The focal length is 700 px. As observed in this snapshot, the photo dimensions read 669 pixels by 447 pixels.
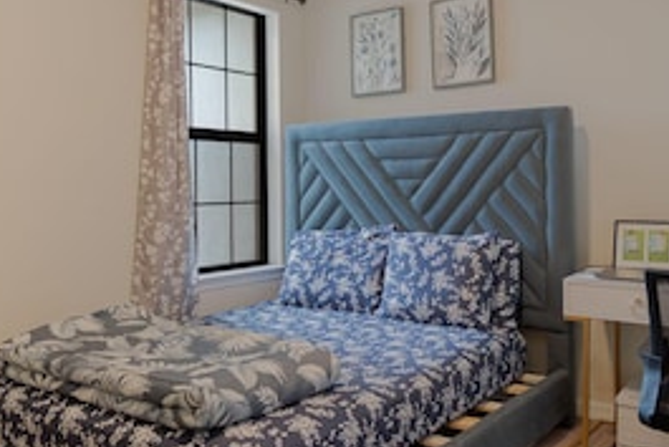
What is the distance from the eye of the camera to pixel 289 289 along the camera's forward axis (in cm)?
387

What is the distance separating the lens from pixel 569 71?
139 inches

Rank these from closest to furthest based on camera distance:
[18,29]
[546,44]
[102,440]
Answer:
[102,440]
[18,29]
[546,44]

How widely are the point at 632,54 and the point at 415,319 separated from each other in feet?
5.36

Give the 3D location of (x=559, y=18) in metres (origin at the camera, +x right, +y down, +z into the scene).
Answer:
(1.13, -1.04, 3.53)

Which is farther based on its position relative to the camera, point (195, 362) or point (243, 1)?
point (243, 1)

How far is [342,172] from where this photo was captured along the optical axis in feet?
13.4

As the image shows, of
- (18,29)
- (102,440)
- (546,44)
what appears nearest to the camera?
(102,440)

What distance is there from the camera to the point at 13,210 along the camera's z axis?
3.01m

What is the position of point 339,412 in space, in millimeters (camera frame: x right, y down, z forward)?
(14, 570, 2165)

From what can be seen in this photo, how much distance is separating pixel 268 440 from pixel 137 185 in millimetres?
1922

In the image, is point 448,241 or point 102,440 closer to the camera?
point 102,440

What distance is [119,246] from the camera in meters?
3.44

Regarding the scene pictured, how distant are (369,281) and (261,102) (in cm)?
146

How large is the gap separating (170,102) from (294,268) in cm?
112

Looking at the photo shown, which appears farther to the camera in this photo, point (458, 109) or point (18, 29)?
point (458, 109)

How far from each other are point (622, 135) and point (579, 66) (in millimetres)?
404

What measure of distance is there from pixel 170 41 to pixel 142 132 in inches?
18.7

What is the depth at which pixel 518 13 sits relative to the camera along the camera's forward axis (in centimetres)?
365

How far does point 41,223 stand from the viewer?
311cm

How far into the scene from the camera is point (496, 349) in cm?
306

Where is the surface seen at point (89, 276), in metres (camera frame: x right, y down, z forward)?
(-1.15, 0.24, 3.31)

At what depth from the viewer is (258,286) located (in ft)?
13.9
